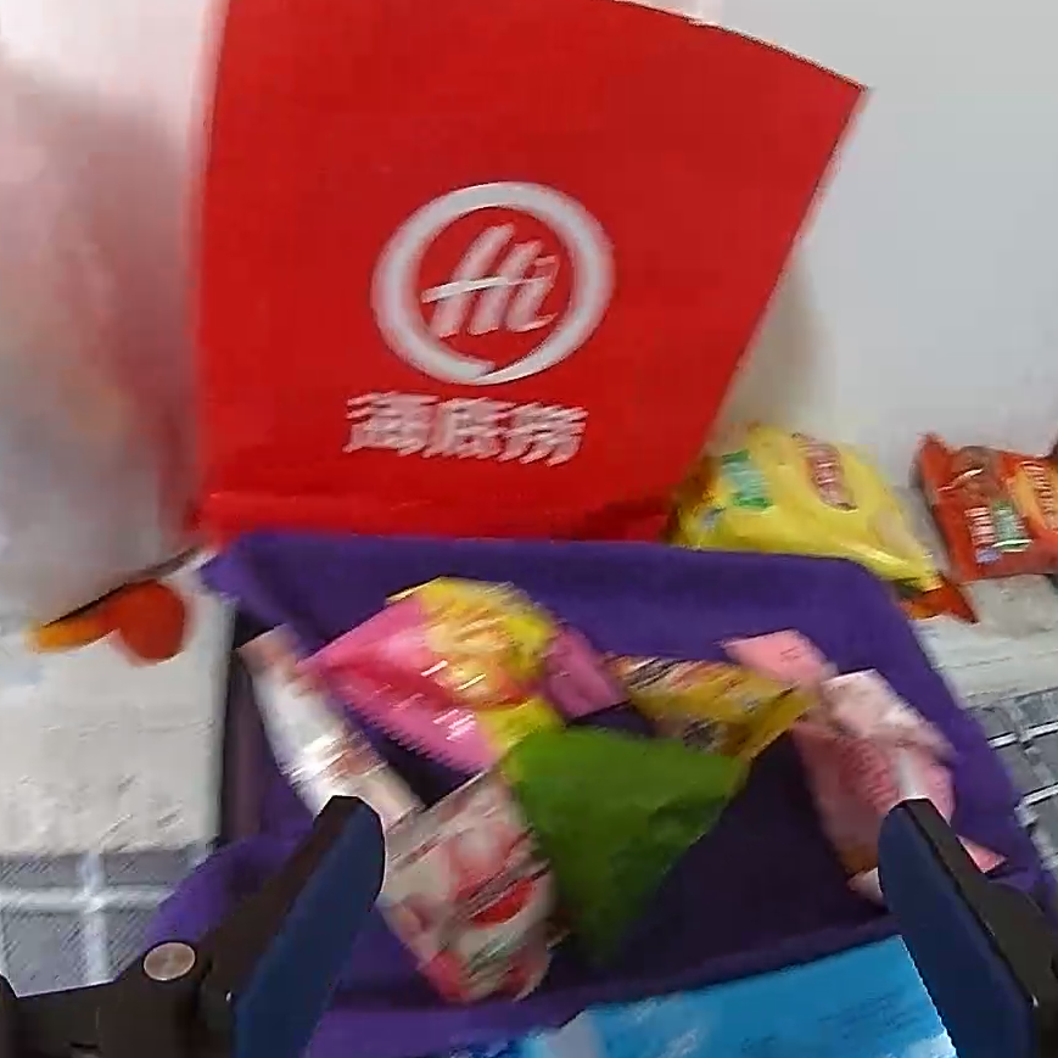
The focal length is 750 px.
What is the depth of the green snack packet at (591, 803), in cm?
24.4
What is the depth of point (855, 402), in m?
0.513
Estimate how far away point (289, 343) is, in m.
0.248
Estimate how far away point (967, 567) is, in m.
0.511
